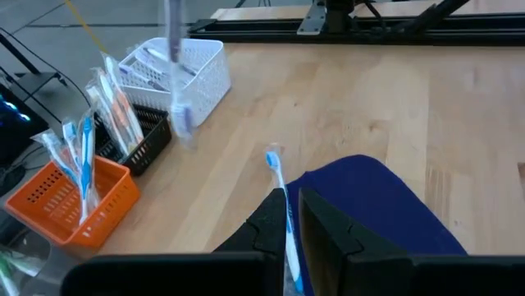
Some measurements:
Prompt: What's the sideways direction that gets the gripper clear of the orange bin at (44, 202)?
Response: right

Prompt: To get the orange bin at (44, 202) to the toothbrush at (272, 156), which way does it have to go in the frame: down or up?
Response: up

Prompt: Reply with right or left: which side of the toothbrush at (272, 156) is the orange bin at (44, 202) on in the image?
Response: left

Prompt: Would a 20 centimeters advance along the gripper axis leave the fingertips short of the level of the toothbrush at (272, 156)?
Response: Yes

